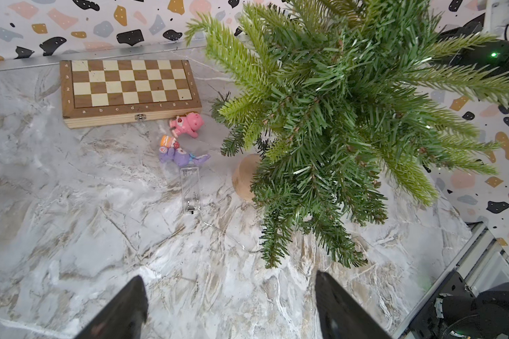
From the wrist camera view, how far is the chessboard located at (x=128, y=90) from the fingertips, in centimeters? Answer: 41.6 cm.
